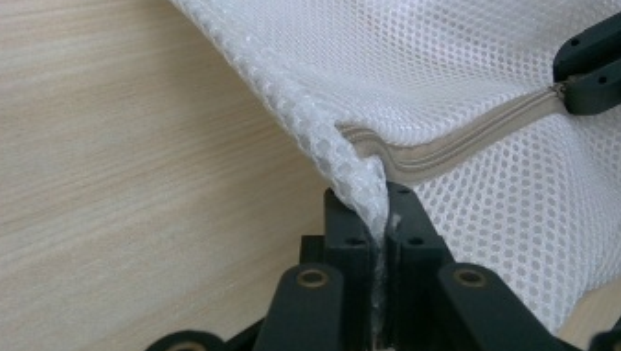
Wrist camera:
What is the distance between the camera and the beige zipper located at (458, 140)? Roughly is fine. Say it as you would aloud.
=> One hundred forty-six millimetres
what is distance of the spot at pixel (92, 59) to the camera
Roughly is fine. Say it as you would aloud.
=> One hundred forty-nine millimetres
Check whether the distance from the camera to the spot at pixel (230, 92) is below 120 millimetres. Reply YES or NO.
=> NO
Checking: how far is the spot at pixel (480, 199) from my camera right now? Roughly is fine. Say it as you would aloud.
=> One hundred thirty-six millimetres
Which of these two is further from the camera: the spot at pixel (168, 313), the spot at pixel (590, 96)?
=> The spot at pixel (590, 96)
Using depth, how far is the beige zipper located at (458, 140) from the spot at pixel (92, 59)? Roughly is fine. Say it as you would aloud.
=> One hundred thirty-six millimetres
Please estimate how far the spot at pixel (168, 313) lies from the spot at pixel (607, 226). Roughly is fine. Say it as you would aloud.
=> One hundred sixty-nine millimetres
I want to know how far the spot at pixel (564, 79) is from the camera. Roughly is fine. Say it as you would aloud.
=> One hundred sixty-six millimetres
